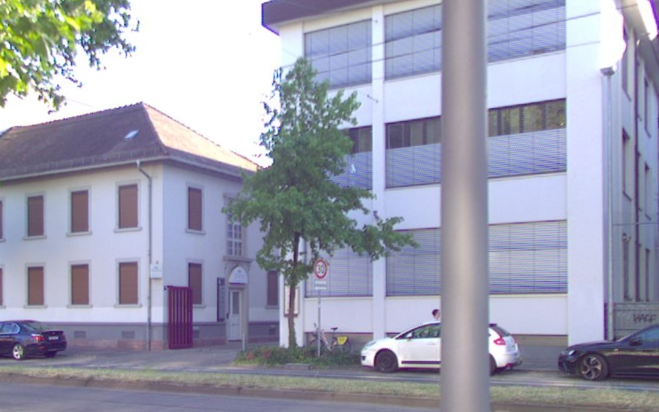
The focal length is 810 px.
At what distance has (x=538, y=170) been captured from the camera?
27.2 m

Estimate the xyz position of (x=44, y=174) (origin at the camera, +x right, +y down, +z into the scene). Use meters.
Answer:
(-12.94, -1.50, 35.59)

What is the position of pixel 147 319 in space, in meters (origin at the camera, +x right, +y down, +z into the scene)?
(-7.66, 4.59, 32.98)

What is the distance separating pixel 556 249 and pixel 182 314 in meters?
15.3

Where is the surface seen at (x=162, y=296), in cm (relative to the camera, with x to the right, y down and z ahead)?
(-693, 364, 3277)

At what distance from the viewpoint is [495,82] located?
4.32m

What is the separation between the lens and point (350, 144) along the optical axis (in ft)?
82.2

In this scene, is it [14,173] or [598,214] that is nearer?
[598,214]

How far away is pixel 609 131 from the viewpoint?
26252 mm

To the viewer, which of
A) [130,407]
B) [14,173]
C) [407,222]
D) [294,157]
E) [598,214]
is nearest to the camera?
[130,407]

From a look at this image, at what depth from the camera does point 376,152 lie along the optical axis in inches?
1156

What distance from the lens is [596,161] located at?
86.4 feet

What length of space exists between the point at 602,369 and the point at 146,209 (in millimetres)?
19734

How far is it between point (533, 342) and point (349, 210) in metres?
7.13

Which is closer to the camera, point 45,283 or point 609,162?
point 609,162

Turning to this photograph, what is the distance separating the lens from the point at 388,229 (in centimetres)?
2566

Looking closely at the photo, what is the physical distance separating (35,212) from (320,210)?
1830cm

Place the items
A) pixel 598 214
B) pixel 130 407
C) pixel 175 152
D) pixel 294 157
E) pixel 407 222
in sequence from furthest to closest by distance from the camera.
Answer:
1. pixel 175 152
2. pixel 407 222
3. pixel 598 214
4. pixel 294 157
5. pixel 130 407

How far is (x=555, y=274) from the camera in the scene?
2659cm

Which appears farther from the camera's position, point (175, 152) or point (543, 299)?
point (175, 152)

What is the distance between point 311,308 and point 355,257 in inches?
98.6

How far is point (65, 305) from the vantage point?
1380 inches

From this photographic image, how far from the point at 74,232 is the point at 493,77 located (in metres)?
33.3
